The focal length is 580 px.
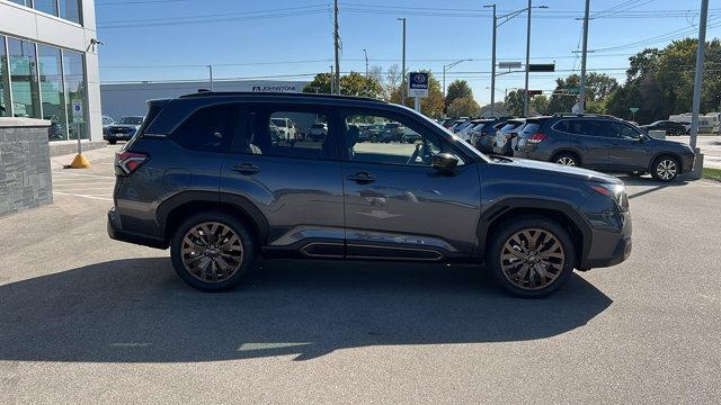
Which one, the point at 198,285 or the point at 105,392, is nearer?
the point at 105,392

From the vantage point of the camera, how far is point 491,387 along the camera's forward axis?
3662 mm

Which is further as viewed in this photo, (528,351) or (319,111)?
(319,111)

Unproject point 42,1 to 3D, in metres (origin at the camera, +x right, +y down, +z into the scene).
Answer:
(-11.34, -7.16, 20.58)

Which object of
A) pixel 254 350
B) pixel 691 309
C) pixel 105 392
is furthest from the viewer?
pixel 691 309

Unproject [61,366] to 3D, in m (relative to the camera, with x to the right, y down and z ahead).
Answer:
(-2.02, 1.11, 3.90)

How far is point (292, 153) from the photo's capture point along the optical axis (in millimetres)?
5387

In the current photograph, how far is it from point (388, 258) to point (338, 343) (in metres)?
1.28

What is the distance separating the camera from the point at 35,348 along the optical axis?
4191mm

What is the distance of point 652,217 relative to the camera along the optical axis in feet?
32.2

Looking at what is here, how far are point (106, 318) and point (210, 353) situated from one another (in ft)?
4.03

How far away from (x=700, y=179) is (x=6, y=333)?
17.2 meters

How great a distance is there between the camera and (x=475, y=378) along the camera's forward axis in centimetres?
379

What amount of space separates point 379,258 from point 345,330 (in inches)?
39.7

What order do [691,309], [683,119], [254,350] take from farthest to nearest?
[683,119] → [691,309] → [254,350]

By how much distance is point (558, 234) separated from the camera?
5328mm

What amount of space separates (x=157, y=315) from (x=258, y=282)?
1199 millimetres

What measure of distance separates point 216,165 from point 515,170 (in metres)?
2.76

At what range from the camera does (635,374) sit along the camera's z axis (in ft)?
12.6

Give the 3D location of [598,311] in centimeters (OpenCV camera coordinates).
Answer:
(211, 96, 512)

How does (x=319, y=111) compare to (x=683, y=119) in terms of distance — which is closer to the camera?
(x=319, y=111)

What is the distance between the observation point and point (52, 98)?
21.3 meters

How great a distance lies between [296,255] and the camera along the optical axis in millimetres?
5484
